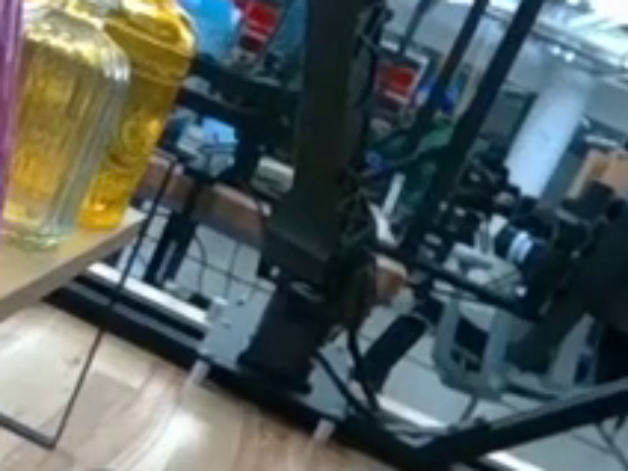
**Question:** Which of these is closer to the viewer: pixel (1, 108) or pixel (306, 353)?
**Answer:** Pixel (1, 108) sits closer.

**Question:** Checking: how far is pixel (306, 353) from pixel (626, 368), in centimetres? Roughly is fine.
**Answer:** It comes to 254cm.

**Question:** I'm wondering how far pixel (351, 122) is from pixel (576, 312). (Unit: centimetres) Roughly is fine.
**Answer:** Straight line: 236cm.

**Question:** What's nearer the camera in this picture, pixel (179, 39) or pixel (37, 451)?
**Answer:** I'd say pixel (179, 39).

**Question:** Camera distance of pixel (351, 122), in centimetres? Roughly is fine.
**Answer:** It's 66cm away.

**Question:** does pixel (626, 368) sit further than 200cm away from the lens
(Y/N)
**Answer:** Y

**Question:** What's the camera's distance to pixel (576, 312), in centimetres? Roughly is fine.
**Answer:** That's 289cm.

